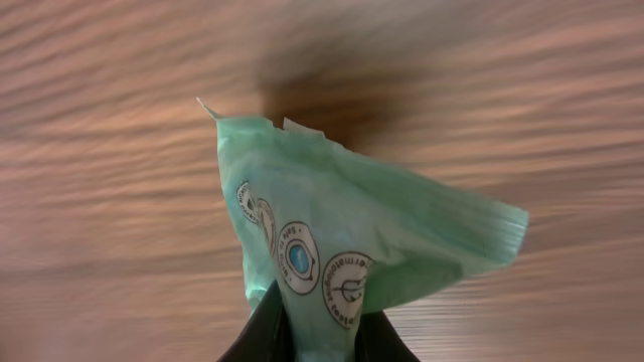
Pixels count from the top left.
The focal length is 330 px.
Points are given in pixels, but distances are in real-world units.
The estimated distance from the spot at <362, 144> to the spot at <642, 127> is 10 centimeters.
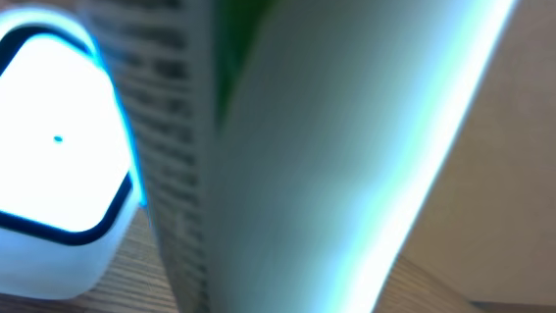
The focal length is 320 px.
The estimated distance from the spot at <87, 264> to the spot at <27, 221> is 3 centimeters.
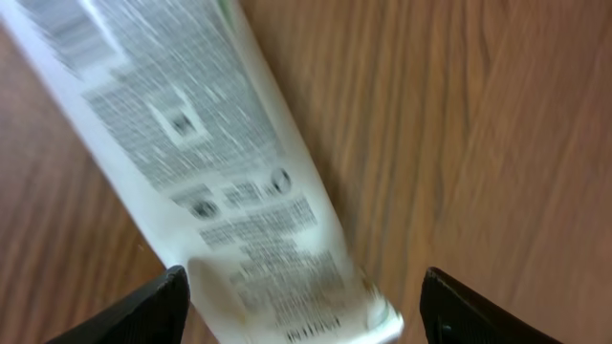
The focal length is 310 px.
The estimated distance from the spot at <385, 273> to the spot at <450, 105> is 10 centimeters.
